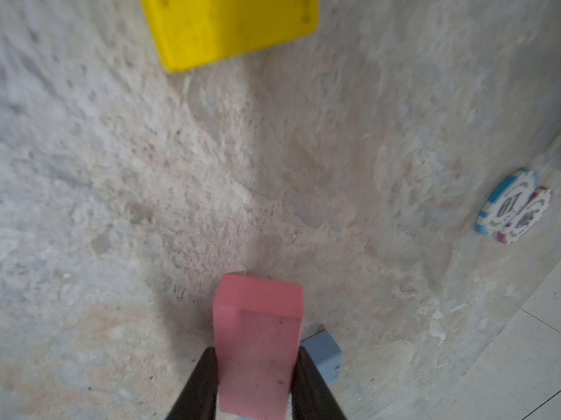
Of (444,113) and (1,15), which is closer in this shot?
(1,15)

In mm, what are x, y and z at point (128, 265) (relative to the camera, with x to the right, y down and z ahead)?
(-46, 16, 66)

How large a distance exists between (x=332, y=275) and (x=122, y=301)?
8.8 cm

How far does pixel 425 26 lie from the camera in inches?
3.14

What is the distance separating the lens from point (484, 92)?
0.11 metres

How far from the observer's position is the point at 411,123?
95 mm

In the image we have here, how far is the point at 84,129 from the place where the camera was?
0.05 metres

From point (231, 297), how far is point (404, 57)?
89 millimetres

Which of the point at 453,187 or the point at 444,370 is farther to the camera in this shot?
the point at 444,370

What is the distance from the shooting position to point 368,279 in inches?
5.20

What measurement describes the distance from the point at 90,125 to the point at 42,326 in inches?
2.35

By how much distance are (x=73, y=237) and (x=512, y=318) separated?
51.1cm

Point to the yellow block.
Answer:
(235,28)

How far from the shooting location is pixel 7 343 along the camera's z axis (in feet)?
0.19

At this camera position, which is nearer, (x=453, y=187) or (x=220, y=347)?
(x=220, y=347)

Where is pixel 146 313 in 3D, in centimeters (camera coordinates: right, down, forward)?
(-4.7, 3.4, 7.6)

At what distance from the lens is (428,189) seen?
0.12 meters

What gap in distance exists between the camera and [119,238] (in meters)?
0.06
